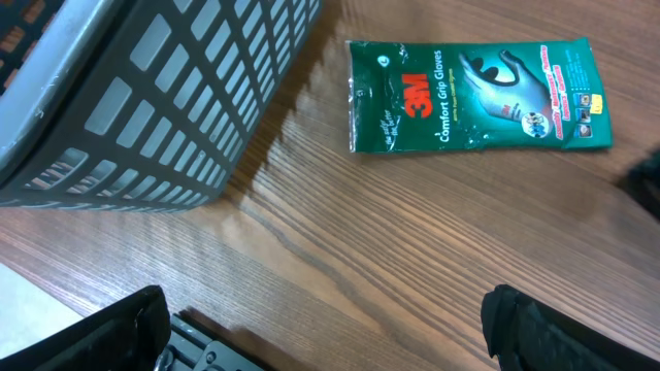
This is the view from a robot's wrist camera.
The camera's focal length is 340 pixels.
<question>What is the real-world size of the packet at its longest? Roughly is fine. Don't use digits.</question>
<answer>Twenty-eight centimetres</answer>
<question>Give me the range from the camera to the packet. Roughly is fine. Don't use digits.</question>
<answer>Thirty-eight centimetres</answer>
